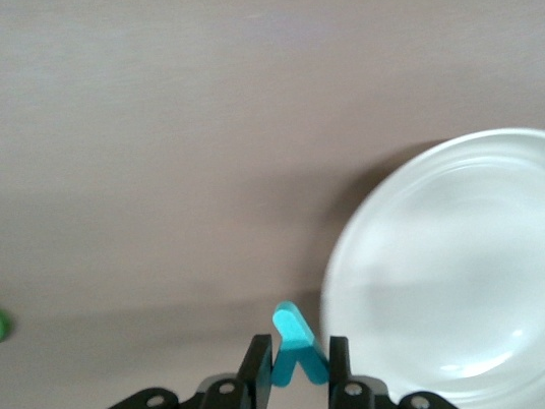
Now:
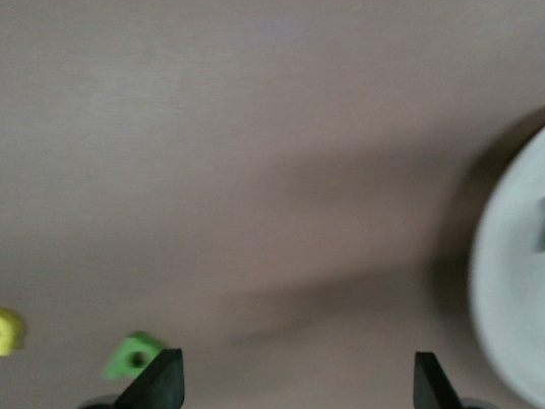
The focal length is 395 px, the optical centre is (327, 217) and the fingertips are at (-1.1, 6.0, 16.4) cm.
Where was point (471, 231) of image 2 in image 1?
[328, 254]
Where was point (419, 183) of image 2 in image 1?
[292, 200]
